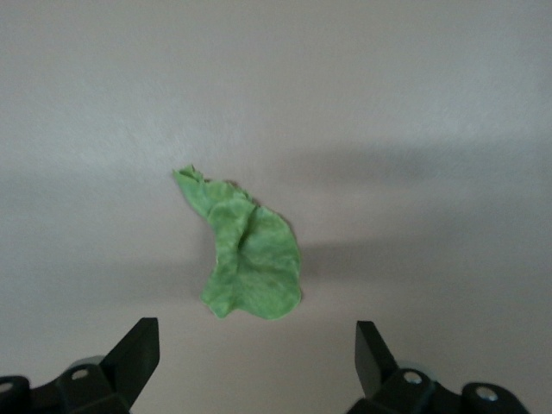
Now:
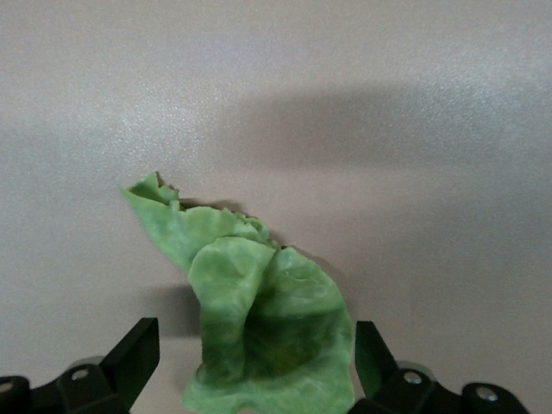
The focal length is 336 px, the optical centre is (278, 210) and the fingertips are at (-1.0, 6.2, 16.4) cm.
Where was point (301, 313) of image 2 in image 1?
[269, 241]
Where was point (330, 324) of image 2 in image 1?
[286, 250]
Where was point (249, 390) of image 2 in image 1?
[239, 280]
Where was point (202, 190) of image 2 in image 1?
[216, 174]
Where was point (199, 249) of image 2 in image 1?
[214, 205]
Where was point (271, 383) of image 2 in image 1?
[252, 277]
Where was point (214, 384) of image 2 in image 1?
[220, 277]
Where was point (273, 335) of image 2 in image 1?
[254, 254]
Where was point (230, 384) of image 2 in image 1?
[229, 276]
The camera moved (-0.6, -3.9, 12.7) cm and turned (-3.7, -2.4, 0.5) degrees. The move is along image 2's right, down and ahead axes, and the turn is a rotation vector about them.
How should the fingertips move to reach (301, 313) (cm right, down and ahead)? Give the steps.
Match in image 1: (269, 241)
Lens distortion: small
Corrected for the turn = (269, 241) rotated by (3.7, 2.4, -0.5) degrees = (283, 219)
Parallax in y = 219 - 313 = -94 px
Pixels from centre = 219 - 210 = 9 px
Depth = (focal length * move down - pixels from centre * move ahead) / parallax = (336 * (-3.9) - 9 * 12.7) / (-94) = (-1310.4 - 114.3) / (-94) = -1424.7 / (-94) = 15.2 cm
Right of the camera = (x - centre x) * depth / focal length = (301 - 278) * 15.2 / 336 = 1.0 cm
Down from the camera = (y - centre y) * depth / focal length = (313 - 210) * 15.2 / 336 = 4.7 cm
From the fingertips = (right, down, depth) - fingertips = (1.0, 4.7, 15.2) - (-1.0, 6.2, 16.4) = (2.0, -1.5, -1.2) cm
Would closing now pinch that exact spot? maybe
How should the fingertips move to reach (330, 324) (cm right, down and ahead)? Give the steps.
Match in image 1: (286, 250)
Lens distortion: small
Corrected for the turn = (286, 250) rotated by (3.7, 2.4, -0.5) degrees = (300, 228)
Parallax in y = 228 - 324 = -96 px
Pixels from centre = 228 - 210 = 18 px
Depth = (focal length * move down - pixels from centre * move ahead) / parallax = (336 * (-3.9) - 18 * 12.7) / (-96) = (-1310.4 - 228.6) / (-96) = -1539 / (-96) = 16.0 cm
Right of the camera = (x - centre x) * depth / focal length = (330 - 278) * 16.0 / 336 = 2.5 cm
Down from the camera = (y - centre y) * depth / focal length = (324 - 210) * 16.0 / 336 = 5.4 cm
From the fingertips = (right, down, depth) - fingertips = (2.5, 5.4, 16.0) - (-1.0, 6.2, 16.4) = (3.5, -0.8, -0.4) cm
Would closing now pinch that exact spot? maybe
